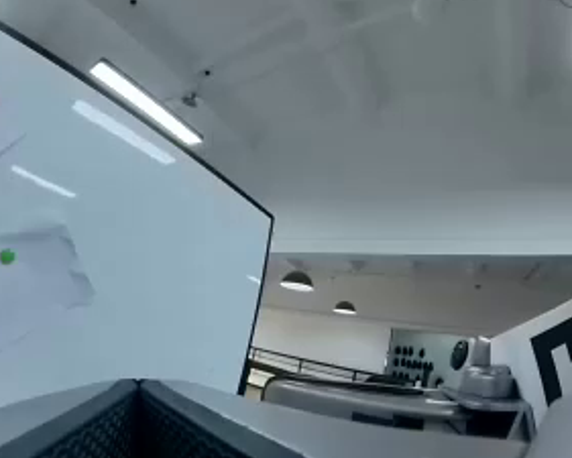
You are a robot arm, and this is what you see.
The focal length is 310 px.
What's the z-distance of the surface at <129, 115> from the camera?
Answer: 67.1 cm
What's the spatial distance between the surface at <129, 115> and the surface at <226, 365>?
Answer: 84.9 cm
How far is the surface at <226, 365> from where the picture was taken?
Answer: 99.6 cm
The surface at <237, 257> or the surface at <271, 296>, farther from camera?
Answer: The surface at <271, 296>
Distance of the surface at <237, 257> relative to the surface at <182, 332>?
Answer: 33.9 cm
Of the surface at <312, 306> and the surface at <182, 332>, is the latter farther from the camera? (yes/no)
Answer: No
